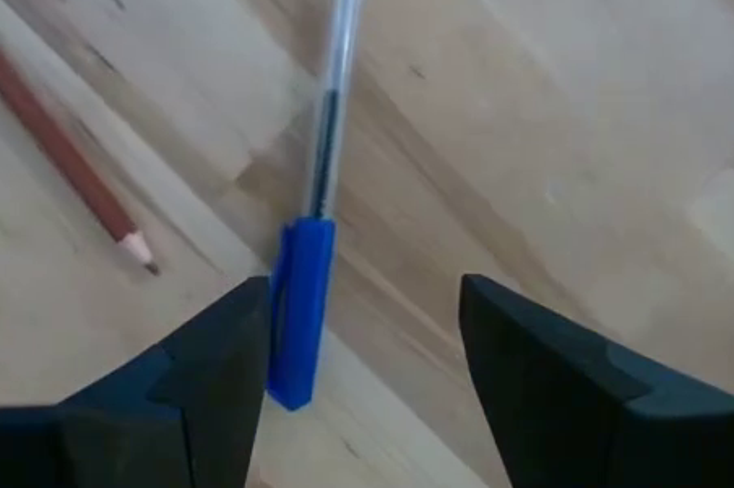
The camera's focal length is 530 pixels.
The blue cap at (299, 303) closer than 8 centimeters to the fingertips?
Yep.
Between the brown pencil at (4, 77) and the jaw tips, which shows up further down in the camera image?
The jaw tips.
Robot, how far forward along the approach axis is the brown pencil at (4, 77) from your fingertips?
1.9 inches.
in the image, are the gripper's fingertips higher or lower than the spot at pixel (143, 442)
Higher.
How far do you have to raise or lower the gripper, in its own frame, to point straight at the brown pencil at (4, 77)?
1.5 inches up.
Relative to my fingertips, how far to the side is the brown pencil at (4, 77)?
3.8 inches left.
